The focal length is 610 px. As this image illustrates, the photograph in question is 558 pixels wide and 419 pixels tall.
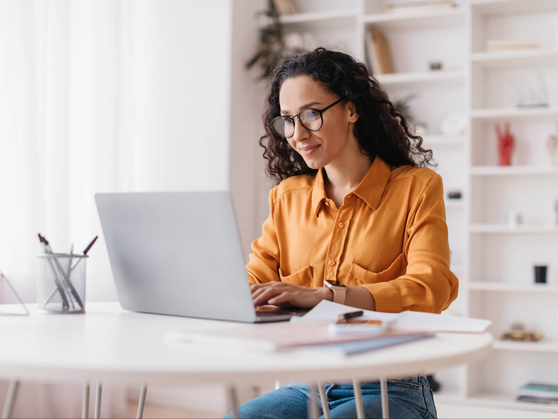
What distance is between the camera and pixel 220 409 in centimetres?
312

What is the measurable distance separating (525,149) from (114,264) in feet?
9.44

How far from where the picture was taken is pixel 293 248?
58.9 inches

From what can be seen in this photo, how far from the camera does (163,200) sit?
98 cm

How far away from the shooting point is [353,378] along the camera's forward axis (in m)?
0.65

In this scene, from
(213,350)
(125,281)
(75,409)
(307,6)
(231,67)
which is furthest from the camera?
(307,6)

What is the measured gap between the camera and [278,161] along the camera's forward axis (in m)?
1.69

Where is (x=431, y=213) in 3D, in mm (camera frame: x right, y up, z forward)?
(335, -8, 1337)

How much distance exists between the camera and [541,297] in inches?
132

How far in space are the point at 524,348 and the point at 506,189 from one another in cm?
88

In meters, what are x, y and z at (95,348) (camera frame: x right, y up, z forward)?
(-0.22, -0.17, 0.74)

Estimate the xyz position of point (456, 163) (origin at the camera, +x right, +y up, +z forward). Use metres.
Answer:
(1.03, 0.27, 3.54)

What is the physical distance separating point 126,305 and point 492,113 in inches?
104

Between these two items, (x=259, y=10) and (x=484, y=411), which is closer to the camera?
(x=484, y=411)

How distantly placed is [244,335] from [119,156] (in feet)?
7.97

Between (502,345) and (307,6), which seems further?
(307,6)

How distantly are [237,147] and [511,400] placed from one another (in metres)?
1.97

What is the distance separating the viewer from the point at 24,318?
1.01 meters

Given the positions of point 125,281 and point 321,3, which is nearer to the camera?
point 125,281

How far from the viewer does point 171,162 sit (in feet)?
10.7

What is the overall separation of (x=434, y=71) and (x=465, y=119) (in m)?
0.32

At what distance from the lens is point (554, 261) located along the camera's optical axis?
3338 millimetres

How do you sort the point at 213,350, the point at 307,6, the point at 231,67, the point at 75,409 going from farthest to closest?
the point at 307,6, the point at 231,67, the point at 75,409, the point at 213,350
